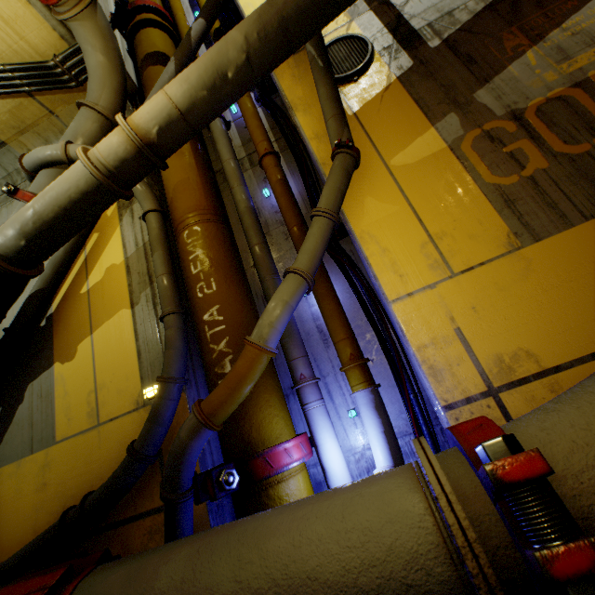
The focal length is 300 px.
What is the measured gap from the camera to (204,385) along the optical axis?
375 cm

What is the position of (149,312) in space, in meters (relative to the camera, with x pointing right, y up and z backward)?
(-1.90, -0.20, -3.81)

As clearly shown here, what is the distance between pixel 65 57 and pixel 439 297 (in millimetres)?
6154

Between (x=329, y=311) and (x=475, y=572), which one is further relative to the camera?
(x=329, y=311)

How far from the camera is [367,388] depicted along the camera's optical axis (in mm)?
2824

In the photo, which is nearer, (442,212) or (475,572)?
(475,572)

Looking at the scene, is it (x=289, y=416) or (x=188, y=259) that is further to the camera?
(x=188, y=259)

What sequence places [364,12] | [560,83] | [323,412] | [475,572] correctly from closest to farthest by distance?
[475,572] → [323,412] → [560,83] → [364,12]

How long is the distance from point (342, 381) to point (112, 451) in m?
2.75

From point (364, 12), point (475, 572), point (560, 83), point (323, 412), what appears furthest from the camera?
point (364, 12)

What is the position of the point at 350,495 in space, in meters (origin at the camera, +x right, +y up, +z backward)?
(0.30, -1.12, -1.69)

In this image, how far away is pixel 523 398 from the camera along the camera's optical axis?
246 cm

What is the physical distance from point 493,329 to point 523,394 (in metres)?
0.57

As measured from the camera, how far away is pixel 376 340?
3354 millimetres

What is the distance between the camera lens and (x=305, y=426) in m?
3.31

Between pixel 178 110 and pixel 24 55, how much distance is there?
3.43 meters

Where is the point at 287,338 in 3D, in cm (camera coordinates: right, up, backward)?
(-11, -45, -322)

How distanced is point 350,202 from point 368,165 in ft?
1.68

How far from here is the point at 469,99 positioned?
338 centimetres

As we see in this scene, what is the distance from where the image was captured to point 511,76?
332 centimetres

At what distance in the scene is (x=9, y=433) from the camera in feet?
12.8

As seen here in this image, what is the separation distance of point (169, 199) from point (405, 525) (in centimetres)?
420

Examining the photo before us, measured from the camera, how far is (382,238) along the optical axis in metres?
3.21
